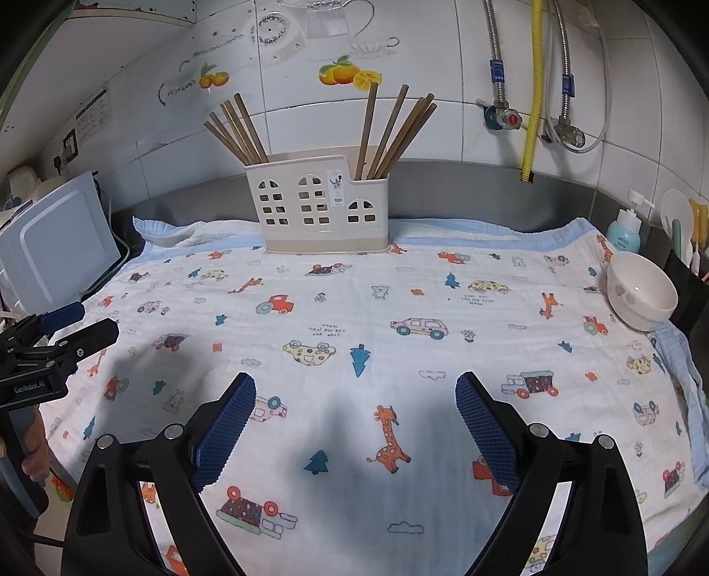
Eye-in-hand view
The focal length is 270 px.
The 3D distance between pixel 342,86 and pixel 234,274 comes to 34.3 cm.
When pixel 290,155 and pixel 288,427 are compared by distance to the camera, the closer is pixel 288,427.
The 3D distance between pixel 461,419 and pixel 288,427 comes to 13.1 cm.
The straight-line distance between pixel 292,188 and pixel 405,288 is 19.4 cm.
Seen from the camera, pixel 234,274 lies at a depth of 36.9 cm.
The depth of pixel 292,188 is 33.1 cm.
